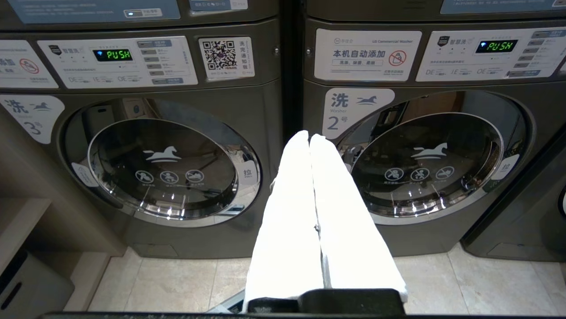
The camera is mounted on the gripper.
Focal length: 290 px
(1) Find the distance between pixel (x=99, y=120) and the camera. A rough figure will do.
Solution: 69 centimetres
(2) Could you tell me how far apart pixel (x=115, y=21) and pixel (x=135, y=286) really are? A rough figure will do.
Solution: 107 centimetres
(3) How far is pixel (x=115, y=21) from where the picture was taken? A rough figure will do.
Solution: 51 centimetres
(4) Would you say pixel (x=39, y=229) or pixel (x=420, y=148) is farther from the camera?
Solution: Pixel (x=39, y=229)
(5) Q: distance between pixel (x=391, y=233) and pixel (x=420, y=148)? A rough figure will do.
Solution: 43 centimetres
